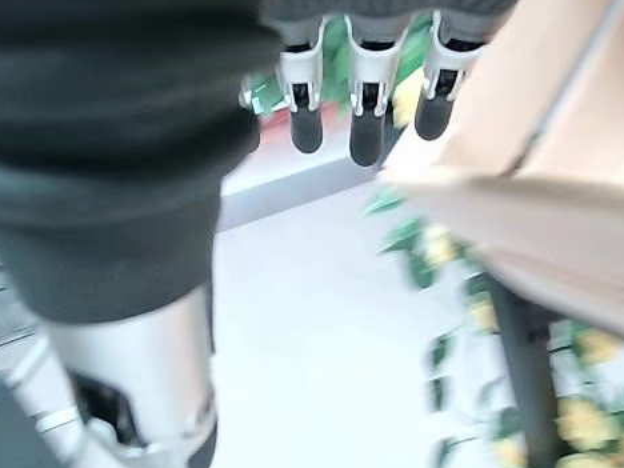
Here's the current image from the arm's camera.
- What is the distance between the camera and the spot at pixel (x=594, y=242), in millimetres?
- About 150 millimetres from the camera.
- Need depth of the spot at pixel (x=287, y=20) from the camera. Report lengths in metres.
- I'd estimate 0.080 metres.
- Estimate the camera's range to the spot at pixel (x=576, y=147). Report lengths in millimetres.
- Around 273 millimetres.
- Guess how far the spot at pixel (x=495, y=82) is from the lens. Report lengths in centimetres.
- Looks like 25.5 centimetres.
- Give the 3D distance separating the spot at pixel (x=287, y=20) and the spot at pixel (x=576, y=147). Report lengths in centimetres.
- It comes to 26.1 centimetres.
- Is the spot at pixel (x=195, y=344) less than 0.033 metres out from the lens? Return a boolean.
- false
